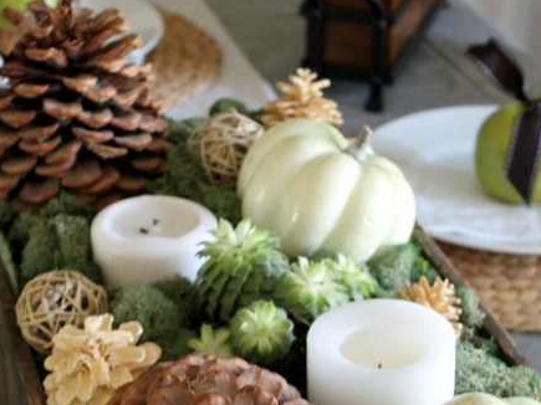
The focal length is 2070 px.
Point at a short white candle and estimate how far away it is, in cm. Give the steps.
Location: (379, 367)
Endpoints: (307, 390), (454, 342)
Size in the image = sqrt((454 - 307)**2 + (390 - 342)**2) = 155 px
True size ~ 7.5 cm
Distance = focal length * true size / size in the image = 2070 * 7.5 / 155 = 100.2 cm
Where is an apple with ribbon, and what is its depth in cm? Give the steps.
Location: (521, 138)
Endpoints: (494, 40), (540, 201)
Size in the image = sqrt((540 - 494)**2 + (201 - 40)**2) = 167 px
True size ~ 11.4 cm
Distance = focal length * true size / size in the image = 2070 * 11.4 / 167 = 141.3 cm
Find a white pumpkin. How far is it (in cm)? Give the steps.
Location: (325, 191)
Endpoints: (243, 162), (413, 224)
Size in the image = sqrt((413 - 243)**2 + (224 - 162)**2) = 181 px
True size ~ 9.8 cm
Distance = focal length * true size / size in the image = 2070 * 9.8 / 181 = 112.1 cm
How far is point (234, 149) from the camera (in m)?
1.211
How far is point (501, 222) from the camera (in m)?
1.384
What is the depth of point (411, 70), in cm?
169.4
